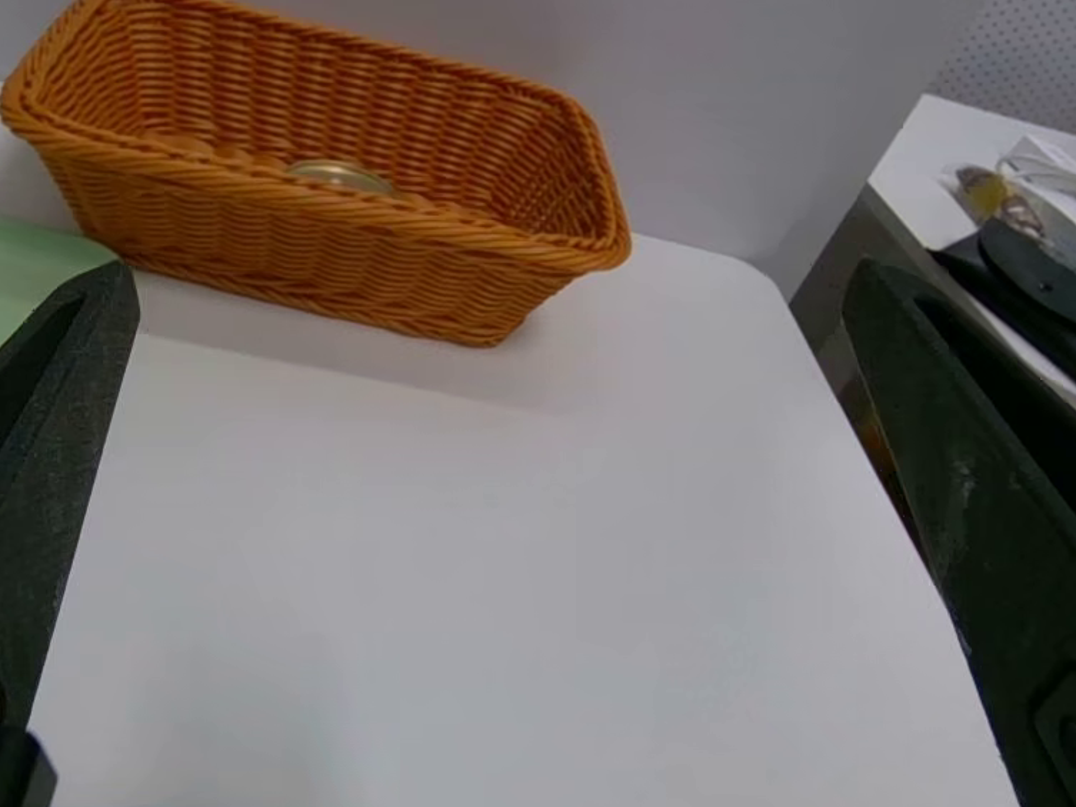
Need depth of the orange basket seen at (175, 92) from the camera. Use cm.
~54.9 centimeters
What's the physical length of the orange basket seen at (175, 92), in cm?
~28.8 centimeters
